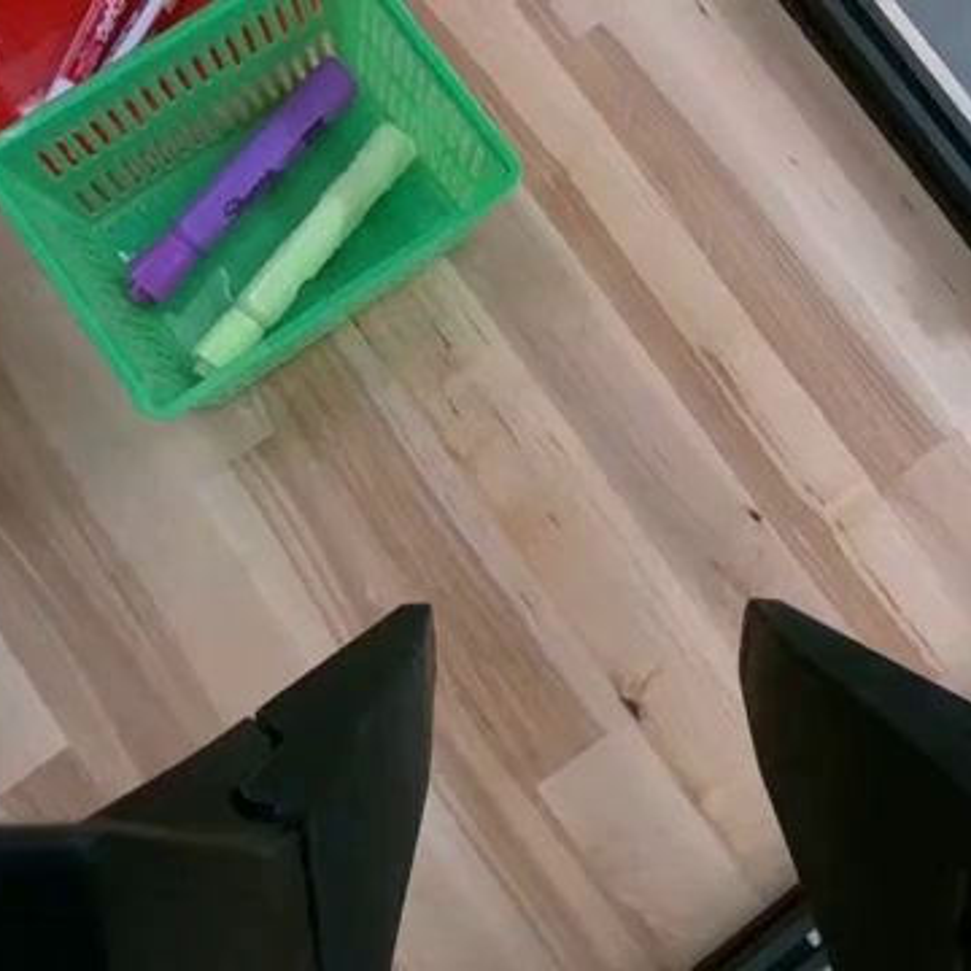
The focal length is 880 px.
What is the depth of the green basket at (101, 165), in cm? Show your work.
Real span ≈ 15.0 cm
Edges: (66, 300), (433, 49)
Span in pixels = √((433 - 66)² + (300 - 49)²) = 445 px
Depth = focal length · real span / span in pixels = 880 · 15.0 / 445 = 29.7 cm
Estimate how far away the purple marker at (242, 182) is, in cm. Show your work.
Real span ≈ 12.1 cm
Edges: (134, 298), (347, 70)
Span in pixels = √((347 - 134)² + (298 - 70)²) = 312 px
Depth = focal length · real span / span in pixels = 880 · 12.1 / 312 = 34.1 cm
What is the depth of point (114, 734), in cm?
32.2
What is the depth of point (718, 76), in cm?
36.7
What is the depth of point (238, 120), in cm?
34.3
